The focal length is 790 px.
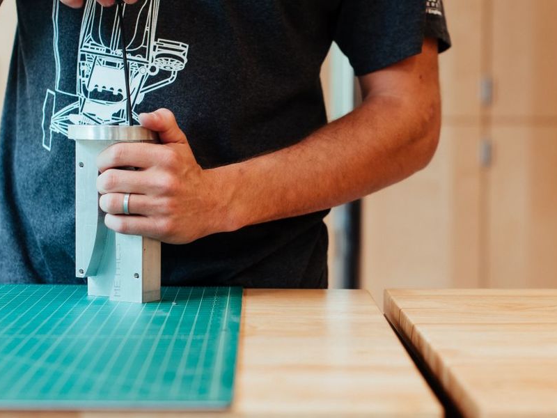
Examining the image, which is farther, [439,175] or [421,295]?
[439,175]

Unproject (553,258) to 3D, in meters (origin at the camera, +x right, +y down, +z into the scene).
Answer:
(0.87, 0.15, 2.43)

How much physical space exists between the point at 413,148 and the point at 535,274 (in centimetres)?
147

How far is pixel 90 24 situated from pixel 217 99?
0.62 ft

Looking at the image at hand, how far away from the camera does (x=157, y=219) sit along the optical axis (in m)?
0.83

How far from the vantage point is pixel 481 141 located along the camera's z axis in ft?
7.98

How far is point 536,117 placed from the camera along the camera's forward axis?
2412 mm

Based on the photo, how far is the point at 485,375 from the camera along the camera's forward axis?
1.85 feet

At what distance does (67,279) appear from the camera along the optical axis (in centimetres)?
109

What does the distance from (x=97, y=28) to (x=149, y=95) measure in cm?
11

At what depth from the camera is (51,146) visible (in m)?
1.05

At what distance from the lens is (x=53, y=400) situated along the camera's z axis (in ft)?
1.68

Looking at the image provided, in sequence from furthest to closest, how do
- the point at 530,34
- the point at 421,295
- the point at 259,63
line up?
the point at 530,34, the point at 259,63, the point at 421,295

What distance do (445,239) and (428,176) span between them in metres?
0.21

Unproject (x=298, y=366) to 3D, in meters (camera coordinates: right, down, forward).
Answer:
(0.02, 0.12, 0.60)

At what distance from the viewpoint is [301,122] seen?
3.70 ft

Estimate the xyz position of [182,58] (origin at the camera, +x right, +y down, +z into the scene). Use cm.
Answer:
(-12, -19, 102)

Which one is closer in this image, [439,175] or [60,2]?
[60,2]

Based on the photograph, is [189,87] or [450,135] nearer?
[189,87]

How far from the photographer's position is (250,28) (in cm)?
107

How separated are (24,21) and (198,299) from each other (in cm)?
49

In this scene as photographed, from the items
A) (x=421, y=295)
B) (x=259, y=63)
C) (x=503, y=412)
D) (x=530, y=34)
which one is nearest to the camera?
(x=503, y=412)

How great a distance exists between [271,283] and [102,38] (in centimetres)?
40
